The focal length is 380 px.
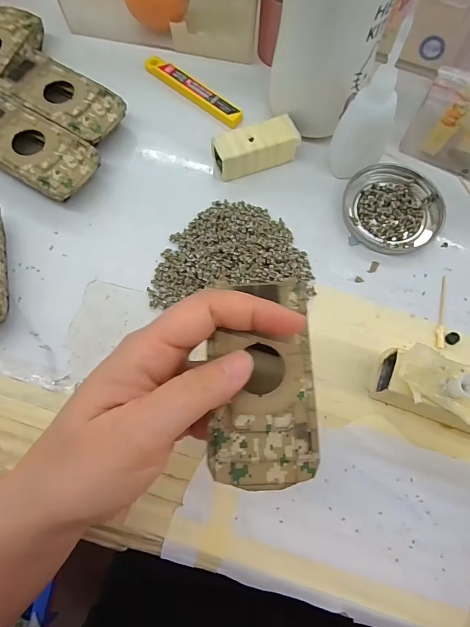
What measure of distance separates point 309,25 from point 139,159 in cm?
15.7

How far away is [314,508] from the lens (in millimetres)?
231

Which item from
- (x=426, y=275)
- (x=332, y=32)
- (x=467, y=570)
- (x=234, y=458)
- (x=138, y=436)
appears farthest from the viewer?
(x=426, y=275)

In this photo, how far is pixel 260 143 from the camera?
299 millimetres

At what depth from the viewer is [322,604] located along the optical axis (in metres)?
0.215

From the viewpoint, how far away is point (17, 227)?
11.76 inches

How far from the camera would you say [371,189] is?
1.029 feet

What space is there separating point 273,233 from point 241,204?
36 millimetres

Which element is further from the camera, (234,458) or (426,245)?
(426,245)

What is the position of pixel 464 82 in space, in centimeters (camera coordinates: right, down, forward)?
(15.6, -15.5, 26.0)

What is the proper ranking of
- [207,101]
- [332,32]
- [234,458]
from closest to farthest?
[234,458] < [332,32] < [207,101]

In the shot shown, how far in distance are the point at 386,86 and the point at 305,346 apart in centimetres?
19.6

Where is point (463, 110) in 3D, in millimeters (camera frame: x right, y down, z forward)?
(168, -148, 280)

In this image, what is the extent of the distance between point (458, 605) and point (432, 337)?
168 millimetres

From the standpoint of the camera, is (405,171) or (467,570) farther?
(405,171)

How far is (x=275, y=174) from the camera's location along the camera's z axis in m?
0.322

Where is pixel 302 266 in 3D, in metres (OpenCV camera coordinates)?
(0.051, -0.035, 0.287)

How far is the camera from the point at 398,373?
0.227 metres

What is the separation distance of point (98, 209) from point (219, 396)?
21.3 centimetres

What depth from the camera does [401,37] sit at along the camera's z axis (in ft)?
0.760

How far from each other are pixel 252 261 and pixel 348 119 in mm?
126

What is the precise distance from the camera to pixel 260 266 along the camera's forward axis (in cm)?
28.1

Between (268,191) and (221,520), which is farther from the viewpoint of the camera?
(268,191)
